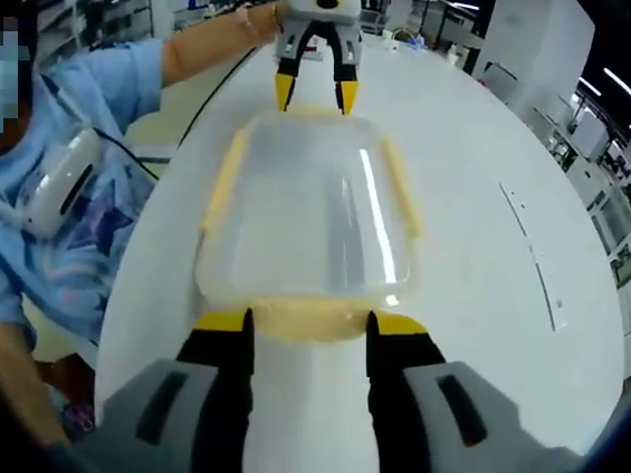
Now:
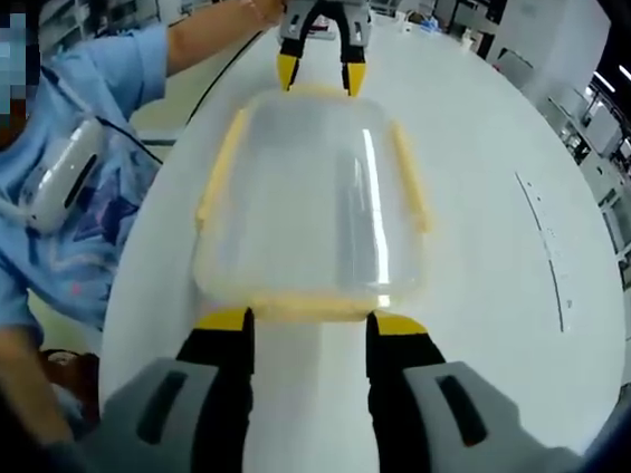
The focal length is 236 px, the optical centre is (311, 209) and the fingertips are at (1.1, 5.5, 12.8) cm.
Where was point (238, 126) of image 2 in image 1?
[238, 146]
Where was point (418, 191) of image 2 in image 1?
[408, 200]
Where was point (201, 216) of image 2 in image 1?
[204, 226]
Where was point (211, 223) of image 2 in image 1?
[213, 233]
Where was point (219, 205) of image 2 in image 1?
[219, 218]
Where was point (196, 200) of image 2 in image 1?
[197, 213]
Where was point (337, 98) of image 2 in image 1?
[332, 118]
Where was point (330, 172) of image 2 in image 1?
[323, 186]
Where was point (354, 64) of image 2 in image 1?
[347, 82]
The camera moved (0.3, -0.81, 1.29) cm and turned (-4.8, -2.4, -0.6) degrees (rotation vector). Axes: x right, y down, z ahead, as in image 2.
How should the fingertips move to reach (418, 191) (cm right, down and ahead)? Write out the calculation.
In image 1: (408, 200)
Lens distortion: too large to triangulate
Depth: about 15.3 cm
Right of the camera: about 7.5 cm
Down from the camera: about -1.3 cm
Offset = (right, down, depth) - fingertips = (7.5, -1.3, 15.3) - (1.1, 5.5, 12.8) = (6.4, -6.8, 2.5) cm
Between the fingers? no
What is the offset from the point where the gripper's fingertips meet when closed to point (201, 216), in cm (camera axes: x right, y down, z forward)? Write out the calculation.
In image 1: (204, 226)
Lens distortion: small
With the camera's turn undone = (204, 226) rotated by (4.8, 2.4, 0.6) degrees = (216, 205)
Parallax in x = 216 - 201 = 15 px
Pixels from centre = 216 - 311 = -95 px
Depth = (focal length * move right - pixels from centre * move ahead) / parallax = (236 * 0.3 - (-95) * 1.29) / 15 = (70.8 - (-122.55)) / 15 = 193.35 / 15 = 12.9 cm
Right of the camera: about -6.5 cm
Down from the camera: about 0.4 cm
Offset = (right, down, depth) - fingertips = (-6.5, 0.4, 12.9) - (1.1, 5.5, 12.8) = (-7.6, -5.1, 0.1) cm
Between the fingers? no
